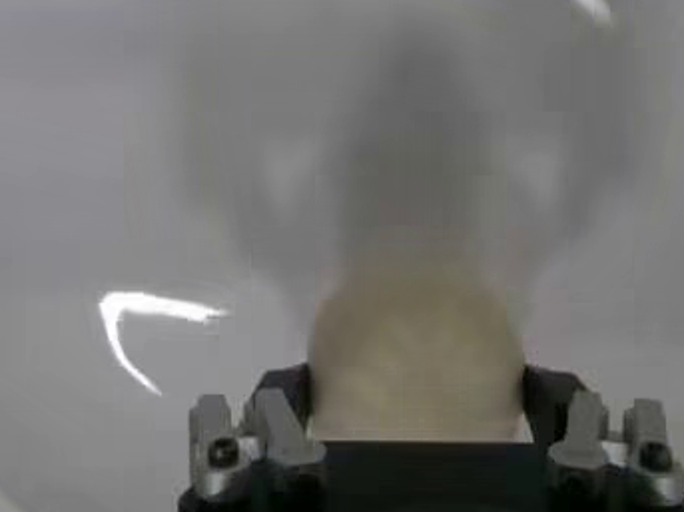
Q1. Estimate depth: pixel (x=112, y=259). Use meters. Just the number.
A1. 0.266

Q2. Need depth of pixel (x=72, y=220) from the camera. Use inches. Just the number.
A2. 10.3

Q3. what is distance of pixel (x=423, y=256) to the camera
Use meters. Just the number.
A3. 0.270

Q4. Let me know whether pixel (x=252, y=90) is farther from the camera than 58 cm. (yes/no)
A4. no

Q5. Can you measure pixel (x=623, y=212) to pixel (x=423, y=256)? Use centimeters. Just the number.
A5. 8.7

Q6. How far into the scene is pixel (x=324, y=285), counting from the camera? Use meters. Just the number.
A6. 0.272

